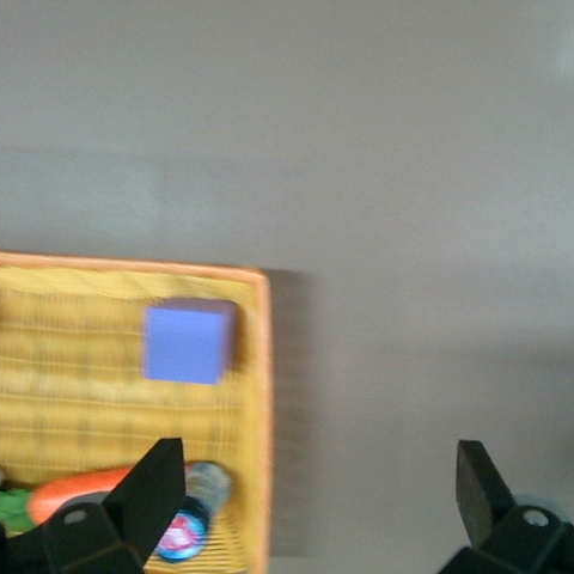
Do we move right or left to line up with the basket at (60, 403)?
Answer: left
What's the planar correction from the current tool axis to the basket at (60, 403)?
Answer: 0.268 meters to the left / 0.069 meters down
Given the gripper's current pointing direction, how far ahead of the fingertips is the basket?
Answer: 0.272 meters
